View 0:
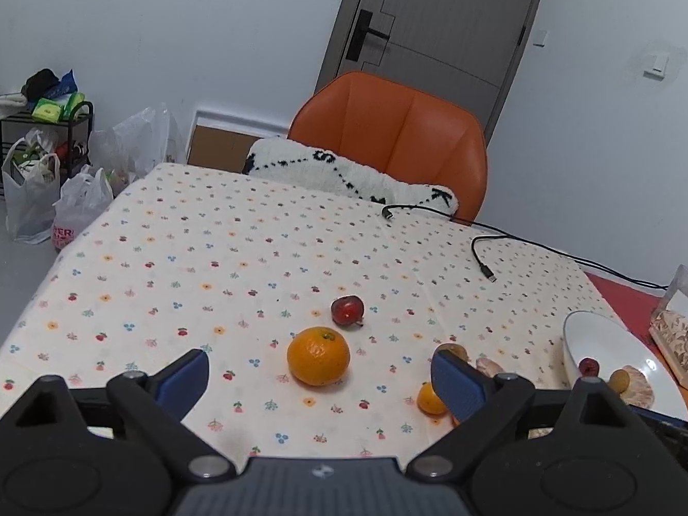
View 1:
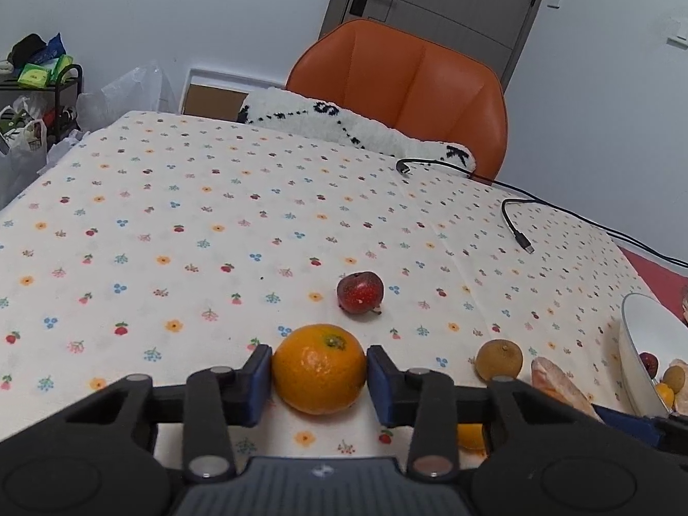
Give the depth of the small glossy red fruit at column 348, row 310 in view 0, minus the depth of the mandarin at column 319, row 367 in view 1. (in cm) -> 15.5 cm
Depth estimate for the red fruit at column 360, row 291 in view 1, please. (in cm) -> ~20.4 cm
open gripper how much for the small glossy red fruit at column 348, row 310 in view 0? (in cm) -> ~2.6 cm
